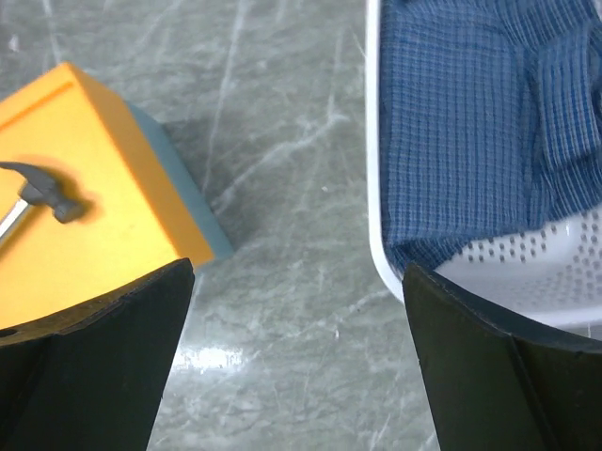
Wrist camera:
**Question:** Can you see whether the point at column 231, row 322 or the point at column 457, row 223 is farther from the camera?
**Answer:** point at column 231, row 322

**Question:** Taking 30 inches as the threshold, is the point at column 131, row 23 beyond it from the camera? (Y/N)
**Answer:** N

**Question:** depth from camera for the point at column 252, row 357
I need it in inches. No need to be exact.
**Answer:** 15

**Question:** Estimate the distance from the camera to the point at column 195, row 72. I need it in inches. No need to be exact.
**Answer:** 16

